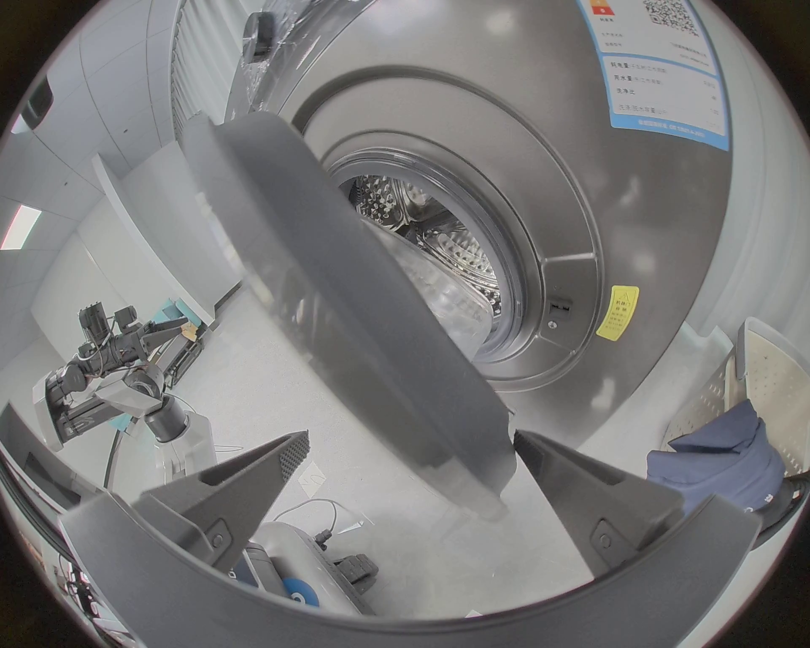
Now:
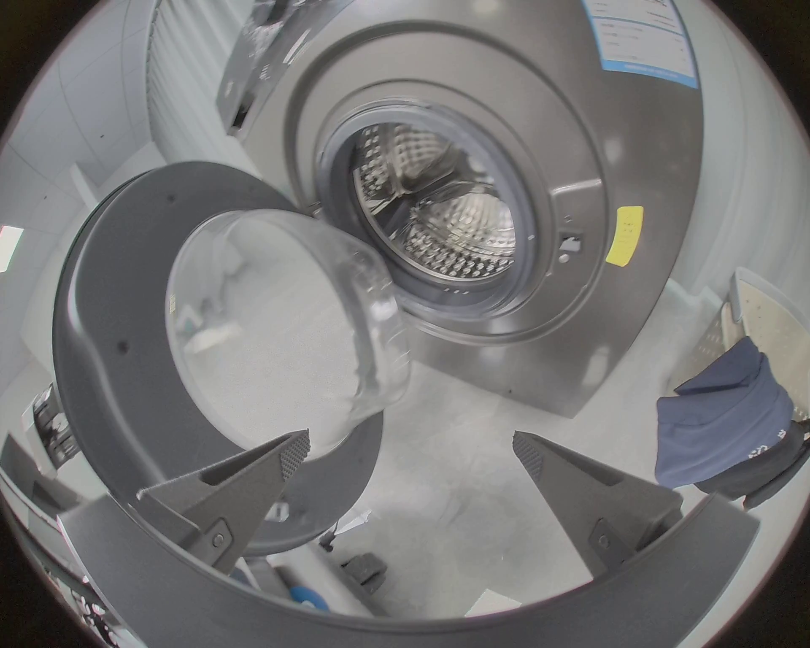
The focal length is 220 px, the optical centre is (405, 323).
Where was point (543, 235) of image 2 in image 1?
[531, 300]
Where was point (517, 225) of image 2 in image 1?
[504, 290]
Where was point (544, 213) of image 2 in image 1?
[533, 280]
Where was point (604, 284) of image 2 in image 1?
[592, 355]
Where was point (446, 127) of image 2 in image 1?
[434, 186]
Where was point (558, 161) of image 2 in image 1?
[550, 231]
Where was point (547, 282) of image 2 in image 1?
[536, 343]
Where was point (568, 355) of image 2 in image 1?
[557, 407]
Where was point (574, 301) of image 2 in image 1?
[562, 363]
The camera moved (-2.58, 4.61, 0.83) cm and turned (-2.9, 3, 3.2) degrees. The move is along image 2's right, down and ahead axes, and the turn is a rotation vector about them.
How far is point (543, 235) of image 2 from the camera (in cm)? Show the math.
Match in image 1: (531, 300)
Lens distortion: too large to triangulate
Depth by eye ≈ 17.5 cm
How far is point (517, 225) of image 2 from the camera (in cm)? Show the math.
Match in image 1: (504, 290)
Lens distortion: too large to triangulate
Depth by eye ≈ 18.3 cm
